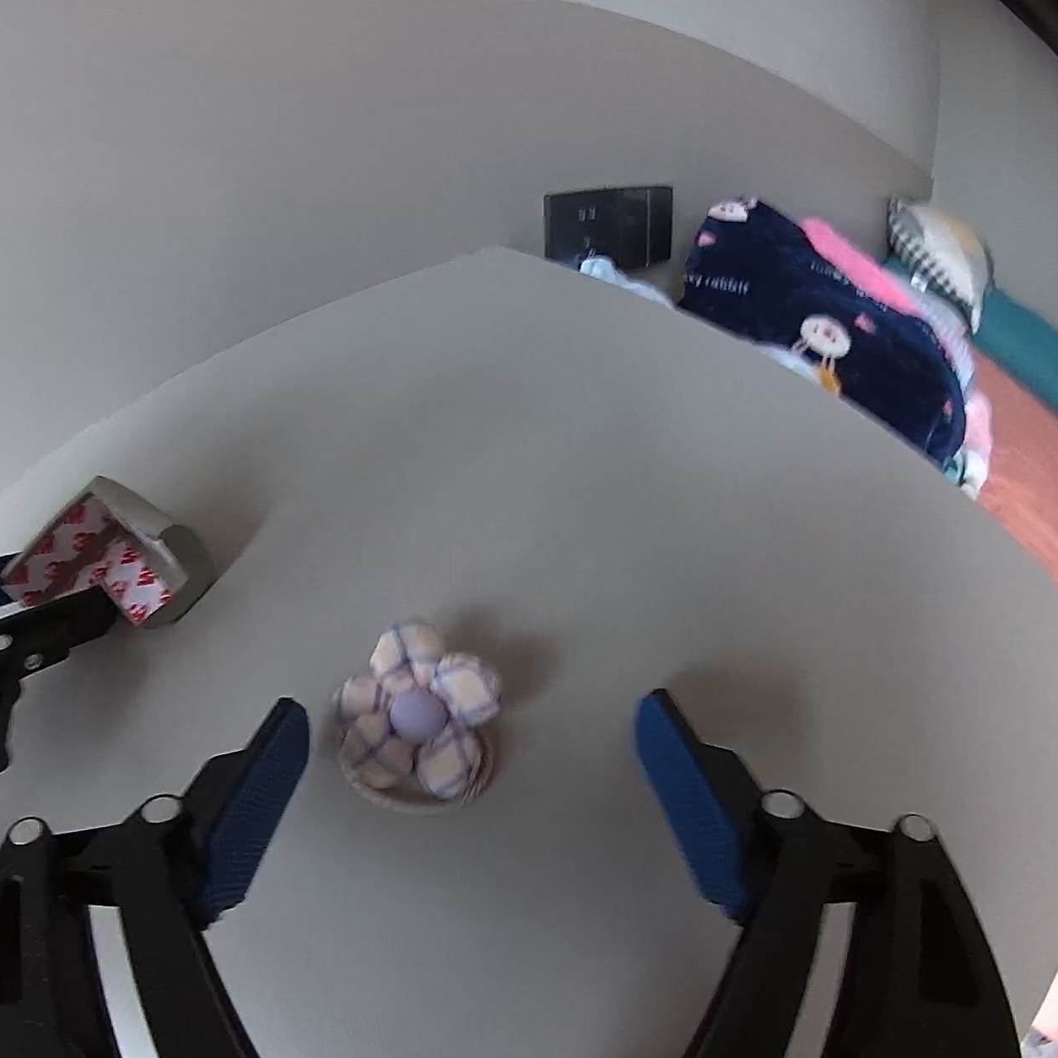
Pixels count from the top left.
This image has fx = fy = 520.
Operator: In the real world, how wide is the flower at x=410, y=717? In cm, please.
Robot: Somewhere near 3.5 centimeters.
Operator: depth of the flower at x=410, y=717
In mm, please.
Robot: Depth: 110 millimeters.
